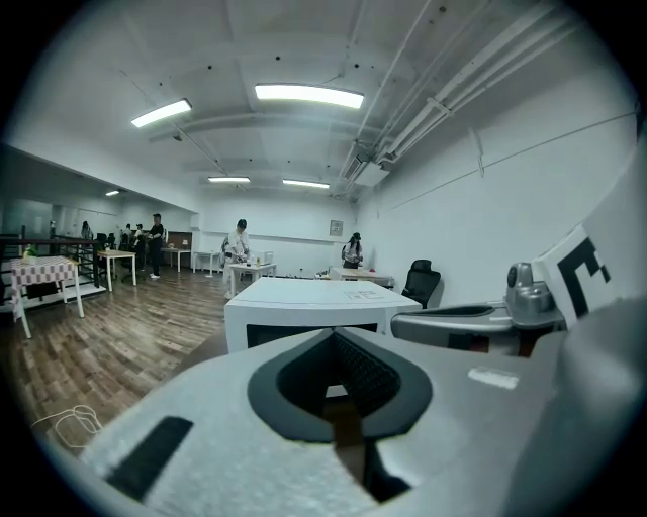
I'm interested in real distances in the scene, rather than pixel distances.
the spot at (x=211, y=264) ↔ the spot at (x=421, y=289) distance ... 5.48 m
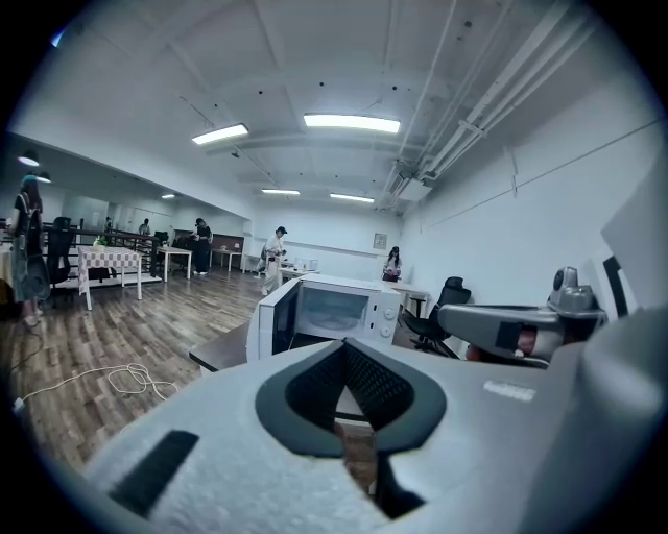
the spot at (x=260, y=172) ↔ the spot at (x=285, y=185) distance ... 0.87 m
